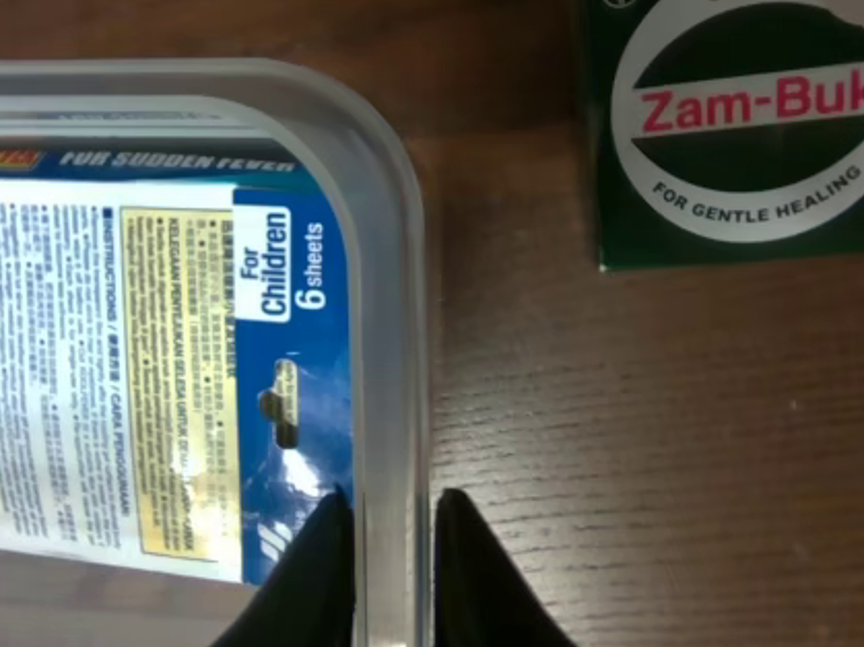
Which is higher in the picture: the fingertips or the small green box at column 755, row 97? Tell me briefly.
In the picture, the small green box at column 755, row 97 appears higher than the fingertips.
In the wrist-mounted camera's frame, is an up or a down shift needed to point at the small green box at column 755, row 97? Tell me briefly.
Looks like up.
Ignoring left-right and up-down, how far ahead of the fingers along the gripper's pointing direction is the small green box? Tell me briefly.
Close to 64 millimeters.
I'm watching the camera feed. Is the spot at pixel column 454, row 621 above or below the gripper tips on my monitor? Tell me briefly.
In the 2D image, the spot at pixel column 454, row 621 is below the gripper tips.
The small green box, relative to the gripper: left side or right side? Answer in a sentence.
That's right.
